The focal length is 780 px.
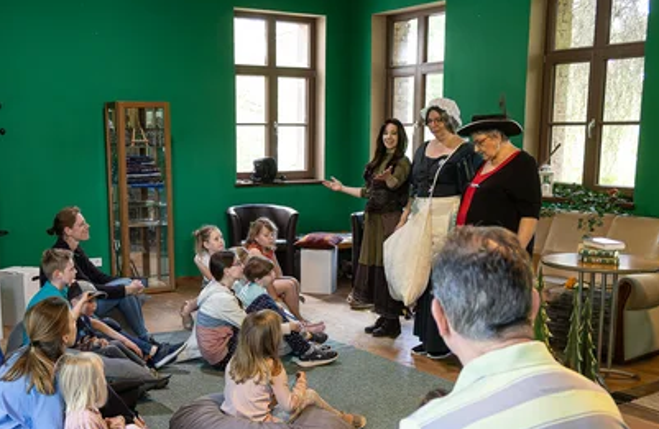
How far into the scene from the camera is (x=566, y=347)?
4.37 metres

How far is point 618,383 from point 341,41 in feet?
16.5

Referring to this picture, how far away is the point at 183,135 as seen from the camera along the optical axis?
738cm

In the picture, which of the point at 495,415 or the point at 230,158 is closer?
the point at 495,415

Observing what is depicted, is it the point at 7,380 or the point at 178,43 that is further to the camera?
the point at 178,43

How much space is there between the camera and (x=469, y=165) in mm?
4676

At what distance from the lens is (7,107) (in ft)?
21.4

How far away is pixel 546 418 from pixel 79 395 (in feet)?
6.61

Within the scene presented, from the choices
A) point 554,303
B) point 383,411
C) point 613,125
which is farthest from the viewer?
point 613,125

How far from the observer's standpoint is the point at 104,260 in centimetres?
705

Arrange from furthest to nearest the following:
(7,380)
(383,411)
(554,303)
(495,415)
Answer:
(554,303)
(383,411)
(7,380)
(495,415)

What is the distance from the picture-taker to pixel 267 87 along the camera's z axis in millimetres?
8077

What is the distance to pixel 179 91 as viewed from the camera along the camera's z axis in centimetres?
736

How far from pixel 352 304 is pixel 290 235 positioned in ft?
4.31

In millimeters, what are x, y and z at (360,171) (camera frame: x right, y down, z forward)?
(333, -453, 8427)

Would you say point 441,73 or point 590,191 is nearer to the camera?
point 590,191

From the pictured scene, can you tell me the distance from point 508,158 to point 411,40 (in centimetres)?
396

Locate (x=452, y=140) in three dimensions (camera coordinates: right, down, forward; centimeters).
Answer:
(74, -44, 471)

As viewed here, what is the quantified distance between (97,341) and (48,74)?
3.31m

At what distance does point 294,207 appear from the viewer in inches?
319

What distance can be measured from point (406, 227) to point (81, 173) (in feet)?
11.3

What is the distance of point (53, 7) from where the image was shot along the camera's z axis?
6700mm

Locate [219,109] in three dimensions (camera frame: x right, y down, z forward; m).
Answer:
(-1.06, -1.01, 7.59)
